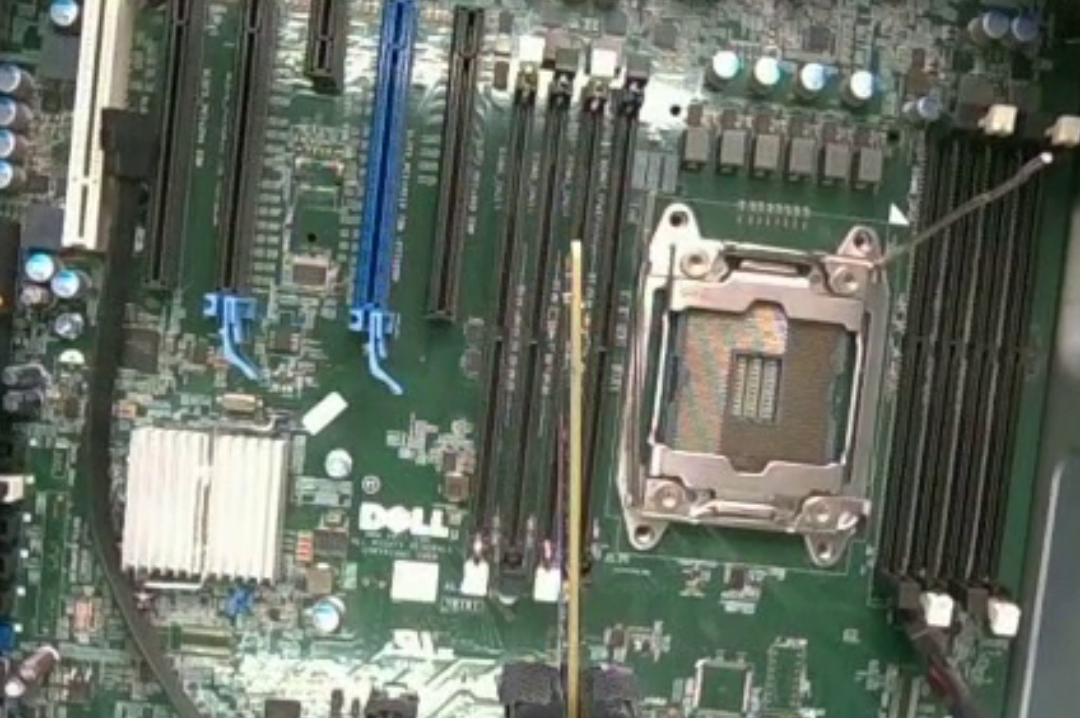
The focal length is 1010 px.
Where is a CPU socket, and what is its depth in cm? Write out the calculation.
Pixel: (760, 342)
Edges: (740, 525), (767, 248)
Apparent size = √((767 - 740)² + (525 - 248)²) = 278 px
True size ≈ 8.3 cm
Depth = focal length × true size / apparent size = 1010 × 8.3 / 278 = 30.2 cm
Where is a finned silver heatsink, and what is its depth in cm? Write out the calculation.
Pixel: (205, 495)
Edges: (126, 504), (281, 518)
Apparent size = √((281 - 126)² + (518 - 504)²) = 156 px
True size ≈ 4.5 cm
Depth = focal length × true size / apparent size = 1010 × 4.5 / 156 = 29.1 cm
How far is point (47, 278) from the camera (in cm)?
28.8
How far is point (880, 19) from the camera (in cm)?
30.1
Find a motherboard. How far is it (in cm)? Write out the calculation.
Pixel: (421, 82)
Edges: (21, 307), (1050, 328)
Apparent size = √((1050 - 21)² + (328 - 307)²) = 1029 px
True size ≈ 30.9 cm
Depth = focal length × true size / apparent size = 1010 × 30.9 / 1029 = 30.3 cm
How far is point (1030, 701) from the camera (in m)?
0.304
